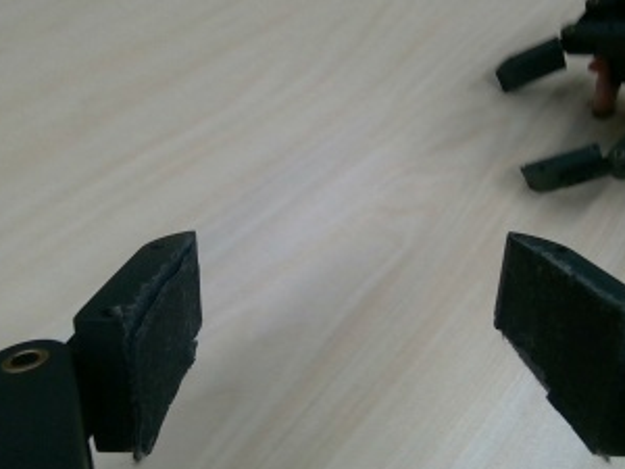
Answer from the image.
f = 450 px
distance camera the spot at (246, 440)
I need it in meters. Approximately 0.193 meters.
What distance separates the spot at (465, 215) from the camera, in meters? Approximately 0.262 meters.
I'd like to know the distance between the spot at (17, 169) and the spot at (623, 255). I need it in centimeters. Approximately 34.4 centimeters.
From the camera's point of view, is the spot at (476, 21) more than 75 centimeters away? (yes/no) No.
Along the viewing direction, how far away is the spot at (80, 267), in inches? Approximately 8.6 inches.
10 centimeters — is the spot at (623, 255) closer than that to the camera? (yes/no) No.
